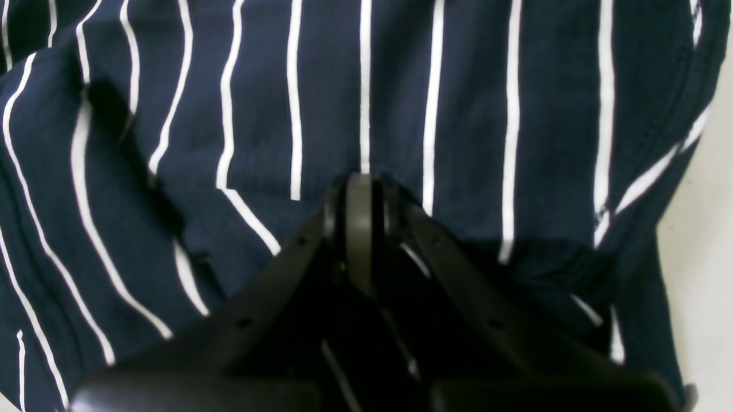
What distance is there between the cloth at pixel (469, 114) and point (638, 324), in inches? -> 3.3
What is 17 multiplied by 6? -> 102
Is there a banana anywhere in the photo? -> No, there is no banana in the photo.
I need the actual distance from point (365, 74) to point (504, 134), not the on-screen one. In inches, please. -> 2.0
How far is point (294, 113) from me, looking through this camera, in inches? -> 4.5
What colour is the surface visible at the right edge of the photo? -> The surface at the right edge is off-white.
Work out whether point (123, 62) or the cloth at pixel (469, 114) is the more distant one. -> point (123, 62)
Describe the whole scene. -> A dark navy fabric item with thin white stripes lies crumpled on a pale surface, filling most of the view. The dark fingers of a gripper reach in from the bottom centre, over the folds.
